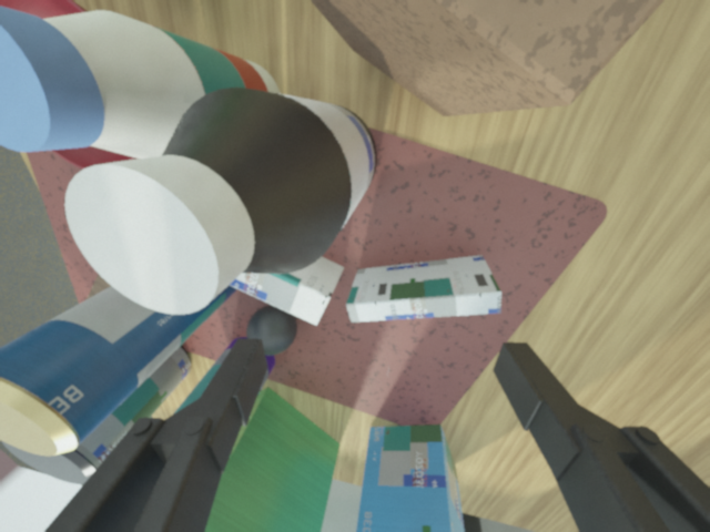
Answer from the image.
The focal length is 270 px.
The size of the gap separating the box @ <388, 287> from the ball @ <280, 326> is 2.4 inches.
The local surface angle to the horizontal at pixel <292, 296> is 0 degrees.
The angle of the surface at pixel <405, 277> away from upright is 0 degrees.
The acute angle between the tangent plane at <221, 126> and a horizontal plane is 59 degrees.
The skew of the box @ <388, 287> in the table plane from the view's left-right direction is 13 degrees.
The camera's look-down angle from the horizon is 60 degrees.
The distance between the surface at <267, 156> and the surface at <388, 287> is 4.7 inches.
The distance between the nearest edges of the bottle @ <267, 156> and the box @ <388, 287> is 2.0 inches.
